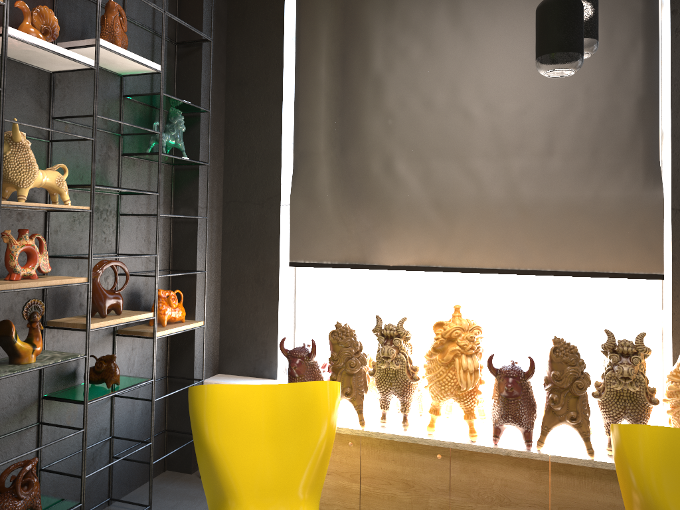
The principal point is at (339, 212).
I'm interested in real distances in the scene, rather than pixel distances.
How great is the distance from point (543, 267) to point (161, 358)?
2.38 meters

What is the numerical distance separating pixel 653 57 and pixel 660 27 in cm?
36

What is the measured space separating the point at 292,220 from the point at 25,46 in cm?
186

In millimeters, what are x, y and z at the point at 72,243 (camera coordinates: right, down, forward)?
(-1361, 157, 2983)

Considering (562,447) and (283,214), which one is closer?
(562,447)

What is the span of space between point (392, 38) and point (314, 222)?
1.25 meters

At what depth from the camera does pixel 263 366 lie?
3869 mm

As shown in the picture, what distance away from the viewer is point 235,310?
13.0 ft

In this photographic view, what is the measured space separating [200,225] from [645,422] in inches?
105

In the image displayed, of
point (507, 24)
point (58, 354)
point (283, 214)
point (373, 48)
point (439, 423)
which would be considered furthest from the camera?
point (283, 214)

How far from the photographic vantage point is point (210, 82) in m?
3.71

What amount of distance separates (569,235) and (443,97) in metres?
1.09

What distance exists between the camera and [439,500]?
9.38ft

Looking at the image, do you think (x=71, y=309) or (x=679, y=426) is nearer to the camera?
(x=679, y=426)

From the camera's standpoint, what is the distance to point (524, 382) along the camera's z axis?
8.86 ft

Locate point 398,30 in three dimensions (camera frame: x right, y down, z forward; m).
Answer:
(0.37, -1.13, 3.65)

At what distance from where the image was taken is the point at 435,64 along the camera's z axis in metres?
3.57

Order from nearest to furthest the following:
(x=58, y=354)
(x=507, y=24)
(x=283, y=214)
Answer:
(x=58, y=354), (x=507, y=24), (x=283, y=214)

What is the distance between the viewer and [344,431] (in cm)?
299

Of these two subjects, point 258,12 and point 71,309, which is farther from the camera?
point 258,12

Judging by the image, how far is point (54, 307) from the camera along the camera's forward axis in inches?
113

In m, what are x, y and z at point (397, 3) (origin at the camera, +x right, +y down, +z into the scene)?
(0.36, -1.30, 3.66)

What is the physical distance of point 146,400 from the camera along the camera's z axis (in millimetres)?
3196
